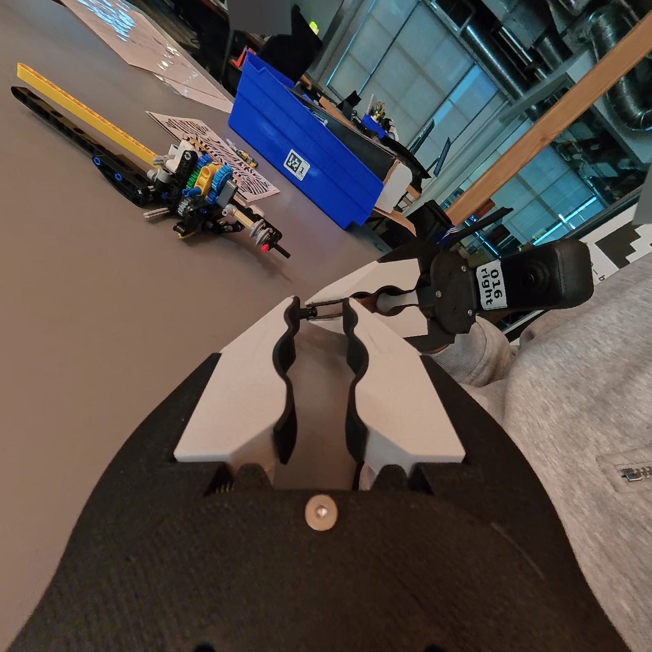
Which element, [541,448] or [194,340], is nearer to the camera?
[194,340]

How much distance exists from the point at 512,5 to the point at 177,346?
5683 millimetres

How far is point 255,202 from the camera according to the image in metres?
0.35

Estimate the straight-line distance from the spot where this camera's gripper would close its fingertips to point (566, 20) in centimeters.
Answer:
505.9

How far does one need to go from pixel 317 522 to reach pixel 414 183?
1.80 meters

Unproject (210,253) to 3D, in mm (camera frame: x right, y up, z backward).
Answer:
(-99, 62, -233)

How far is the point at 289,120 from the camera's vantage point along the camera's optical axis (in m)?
0.43

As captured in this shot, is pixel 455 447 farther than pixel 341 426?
No

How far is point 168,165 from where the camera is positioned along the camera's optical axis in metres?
0.20

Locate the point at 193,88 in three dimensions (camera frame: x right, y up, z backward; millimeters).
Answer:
(-228, 409, -470)

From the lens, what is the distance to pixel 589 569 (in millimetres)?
133

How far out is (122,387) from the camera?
0.434 feet

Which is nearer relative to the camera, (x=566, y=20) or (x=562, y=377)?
(x=562, y=377)

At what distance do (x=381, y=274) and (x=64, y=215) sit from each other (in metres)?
0.21

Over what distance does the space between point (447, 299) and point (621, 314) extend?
142mm

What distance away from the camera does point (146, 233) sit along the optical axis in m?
0.20

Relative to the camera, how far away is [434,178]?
4.82 meters

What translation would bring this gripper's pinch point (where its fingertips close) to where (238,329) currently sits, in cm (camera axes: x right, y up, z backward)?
(-6.4, -1.7, -4.8)

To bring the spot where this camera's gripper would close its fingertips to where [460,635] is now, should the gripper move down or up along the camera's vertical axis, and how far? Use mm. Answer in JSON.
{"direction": "down", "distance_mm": 57}

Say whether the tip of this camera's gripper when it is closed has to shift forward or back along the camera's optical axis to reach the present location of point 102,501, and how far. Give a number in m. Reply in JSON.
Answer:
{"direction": "back", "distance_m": 0.098}

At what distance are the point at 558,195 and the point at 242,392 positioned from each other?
6.84 meters

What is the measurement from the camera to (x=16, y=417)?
104mm

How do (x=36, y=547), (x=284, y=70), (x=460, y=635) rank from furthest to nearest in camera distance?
(x=284, y=70) → (x=36, y=547) → (x=460, y=635)

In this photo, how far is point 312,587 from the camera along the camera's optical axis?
0.04 meters

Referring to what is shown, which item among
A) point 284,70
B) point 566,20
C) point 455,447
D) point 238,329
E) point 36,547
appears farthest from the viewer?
point 566,20

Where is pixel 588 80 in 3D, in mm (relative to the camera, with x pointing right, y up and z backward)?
(1887, 1765, -1965)

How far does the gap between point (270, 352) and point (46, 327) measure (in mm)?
116
